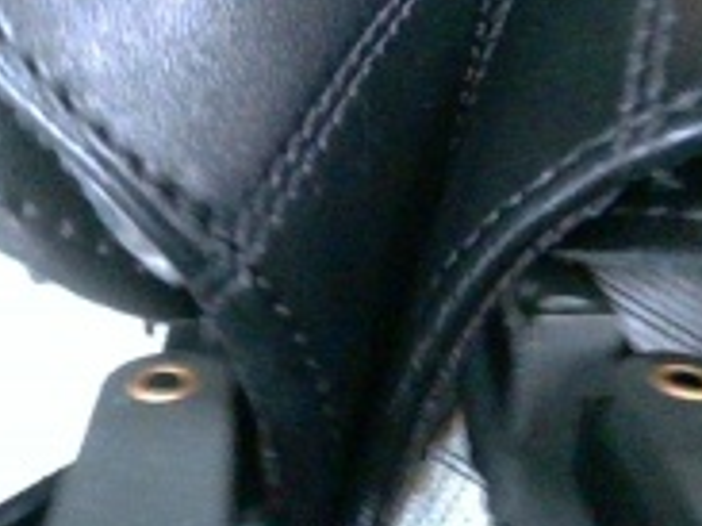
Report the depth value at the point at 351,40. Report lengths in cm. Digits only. 8.8
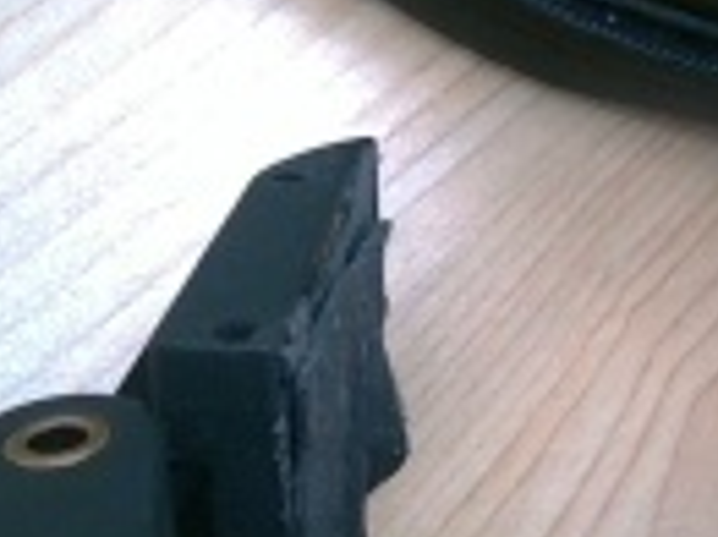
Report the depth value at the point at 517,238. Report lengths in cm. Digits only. 14.3
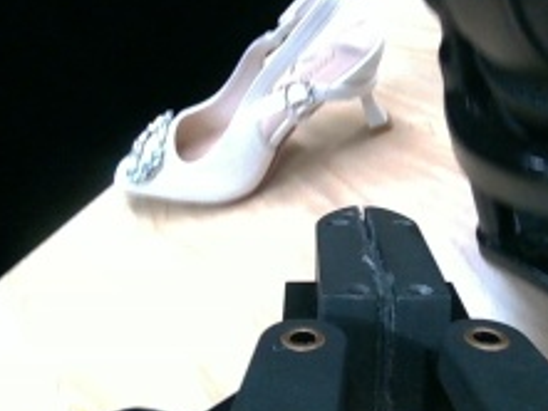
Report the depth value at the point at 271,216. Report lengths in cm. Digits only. 36.2
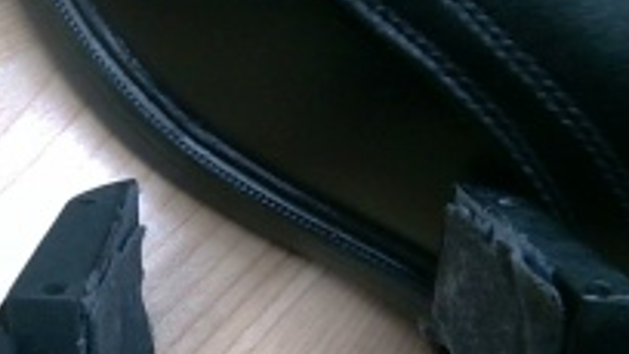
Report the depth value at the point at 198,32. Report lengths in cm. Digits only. 12.3
